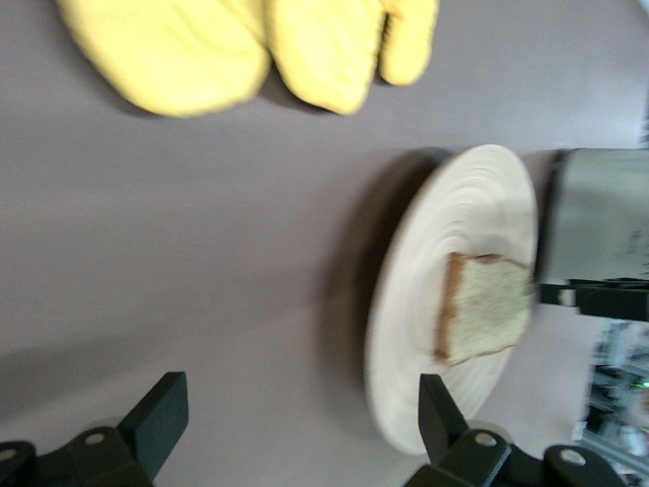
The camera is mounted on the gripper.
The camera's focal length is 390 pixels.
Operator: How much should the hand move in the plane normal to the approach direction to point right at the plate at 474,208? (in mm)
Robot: Right: 153 millimetres; up: 81 millimetres.
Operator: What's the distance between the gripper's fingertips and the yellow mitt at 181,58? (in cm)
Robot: 15.4 centimetres.
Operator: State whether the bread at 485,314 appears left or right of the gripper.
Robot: Right.
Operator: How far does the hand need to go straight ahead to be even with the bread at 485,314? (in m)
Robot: 0.261 metres.
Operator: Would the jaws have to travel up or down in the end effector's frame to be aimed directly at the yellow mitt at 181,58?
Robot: Up.
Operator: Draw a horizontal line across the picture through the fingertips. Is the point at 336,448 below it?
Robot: Yes.
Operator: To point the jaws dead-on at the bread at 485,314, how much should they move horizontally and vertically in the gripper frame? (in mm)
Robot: Right: 181 millimetres; down: 33 millimetres.
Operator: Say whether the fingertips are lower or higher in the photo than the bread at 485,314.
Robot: Lower.
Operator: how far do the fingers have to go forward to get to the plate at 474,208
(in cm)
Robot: 22.8 centimetres.
